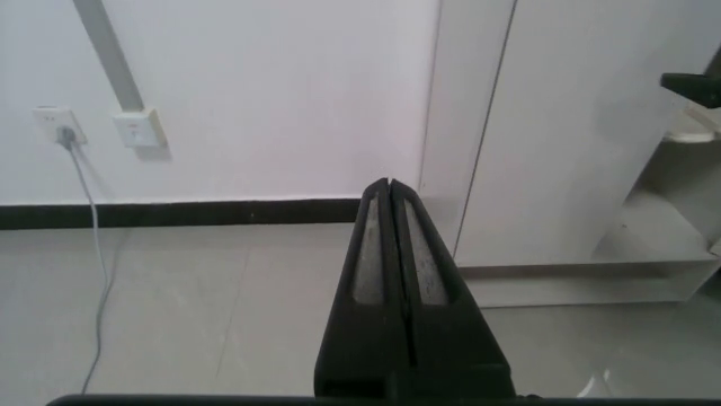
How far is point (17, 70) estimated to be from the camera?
21.25 inches

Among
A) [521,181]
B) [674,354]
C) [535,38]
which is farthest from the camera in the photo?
[674,354]

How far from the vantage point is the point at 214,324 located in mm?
589

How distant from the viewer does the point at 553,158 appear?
0.414 metres

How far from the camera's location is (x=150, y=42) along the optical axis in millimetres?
524

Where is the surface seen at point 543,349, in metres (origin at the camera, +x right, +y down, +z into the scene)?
(0.296, 0.222, 0.572)

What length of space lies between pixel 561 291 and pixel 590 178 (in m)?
0.279

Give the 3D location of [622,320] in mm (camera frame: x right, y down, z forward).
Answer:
(453, 191, 613)

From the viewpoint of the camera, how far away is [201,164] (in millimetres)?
645

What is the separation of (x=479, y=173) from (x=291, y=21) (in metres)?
0.339

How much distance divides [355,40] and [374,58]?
39 mm

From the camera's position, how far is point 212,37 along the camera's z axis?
0.524 m

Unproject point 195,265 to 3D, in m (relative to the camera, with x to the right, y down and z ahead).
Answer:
(-0.293, 0.103, 0.663)

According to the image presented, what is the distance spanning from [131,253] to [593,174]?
76.0 cm

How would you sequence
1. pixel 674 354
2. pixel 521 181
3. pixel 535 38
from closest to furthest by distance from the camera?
pixel 535 38 < pixel 521 181 < pixel 674 354

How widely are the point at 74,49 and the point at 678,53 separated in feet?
2.443

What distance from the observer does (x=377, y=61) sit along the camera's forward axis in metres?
0.554

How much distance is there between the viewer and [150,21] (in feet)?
1.667

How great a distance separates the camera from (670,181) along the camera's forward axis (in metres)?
0.604

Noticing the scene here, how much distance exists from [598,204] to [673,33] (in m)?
0.209

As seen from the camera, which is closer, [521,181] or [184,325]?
[521,181]

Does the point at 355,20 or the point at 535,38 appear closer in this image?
the point at 535,38

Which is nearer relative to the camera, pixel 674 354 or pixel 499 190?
pixel 499 190
